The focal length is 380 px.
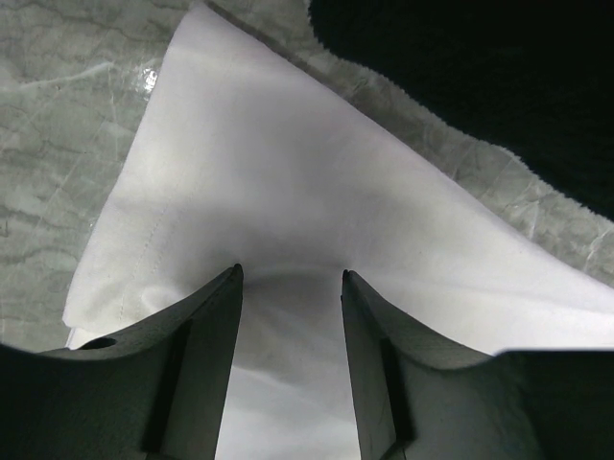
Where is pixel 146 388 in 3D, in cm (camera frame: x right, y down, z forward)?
(-2.7, 2.7, 6.4)

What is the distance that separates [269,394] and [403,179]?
110 mm

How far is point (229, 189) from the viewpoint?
5.63 inches

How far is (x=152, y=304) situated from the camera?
15.0 centimetres

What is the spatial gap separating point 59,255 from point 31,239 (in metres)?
0.01

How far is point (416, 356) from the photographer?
0.07m

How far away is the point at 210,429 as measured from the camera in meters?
0.10

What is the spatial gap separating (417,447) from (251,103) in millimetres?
118

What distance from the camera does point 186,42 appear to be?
129mm

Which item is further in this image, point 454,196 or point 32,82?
point 454,196

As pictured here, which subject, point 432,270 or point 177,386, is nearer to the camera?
point 177,386

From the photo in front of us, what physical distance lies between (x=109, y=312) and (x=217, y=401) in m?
0.07

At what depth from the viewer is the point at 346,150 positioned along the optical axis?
144 mm

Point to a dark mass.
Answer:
(480, 77)

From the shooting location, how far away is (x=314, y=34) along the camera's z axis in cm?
13.3

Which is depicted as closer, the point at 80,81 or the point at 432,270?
the point at 80,81

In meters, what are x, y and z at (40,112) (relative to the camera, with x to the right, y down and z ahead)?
(-0.092, -0.042, 0.129)

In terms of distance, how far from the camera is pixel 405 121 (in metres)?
0.14
